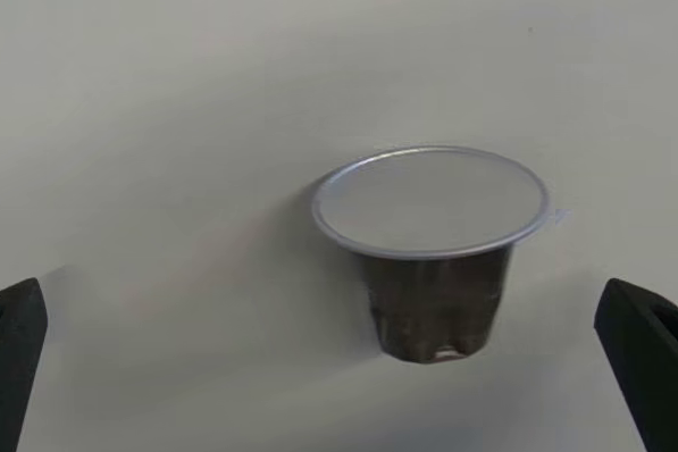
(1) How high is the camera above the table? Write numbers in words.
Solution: Thirteen centimetres
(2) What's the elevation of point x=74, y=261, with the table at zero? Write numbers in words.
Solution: Zero centimetres
